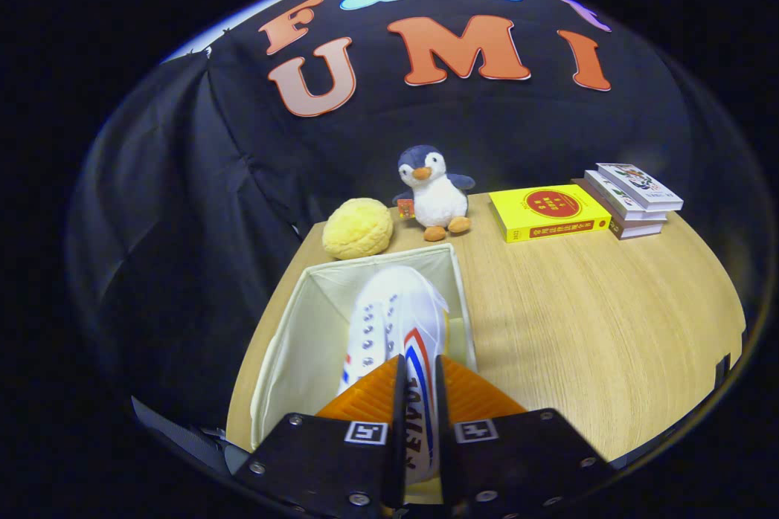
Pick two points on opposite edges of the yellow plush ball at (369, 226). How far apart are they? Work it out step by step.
Actual size ≈ 15.9 cm
Endpoints: (323, 232), (394, 224)
Size in pixels = √((394 − 323)² + (232 − 224)²) = 71 px
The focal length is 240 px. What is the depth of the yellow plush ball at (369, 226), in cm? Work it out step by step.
Depth = focal length × actual size / size in pixels = 240 × 15.9 / 71 = 53.7 cm
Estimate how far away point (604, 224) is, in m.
0.435
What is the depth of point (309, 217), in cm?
97.9
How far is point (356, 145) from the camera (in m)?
0.711
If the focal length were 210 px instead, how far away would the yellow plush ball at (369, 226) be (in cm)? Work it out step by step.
Depth = focal length × actual size / size in pixels = 210 × 15.9 / 71 = 47.0 cm
